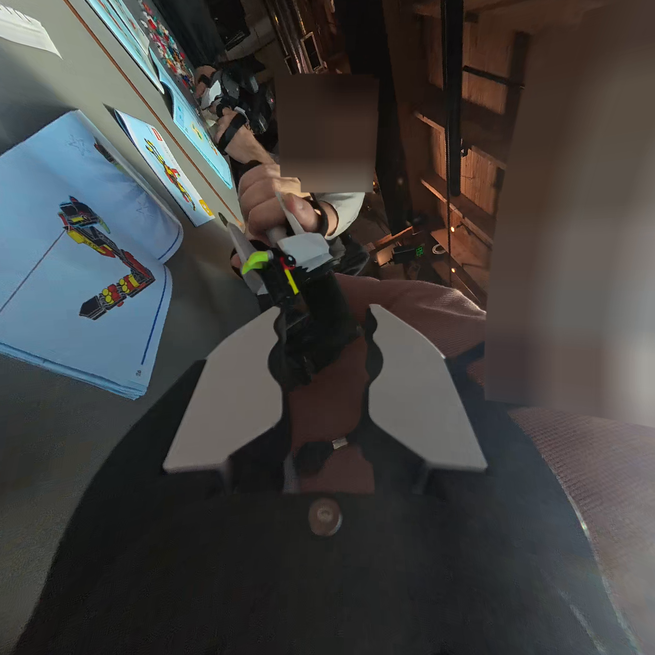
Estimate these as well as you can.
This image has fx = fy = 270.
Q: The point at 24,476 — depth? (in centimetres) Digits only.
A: 10.2
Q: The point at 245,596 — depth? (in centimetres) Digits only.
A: 4.1
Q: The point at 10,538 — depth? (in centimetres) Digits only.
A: 9.2
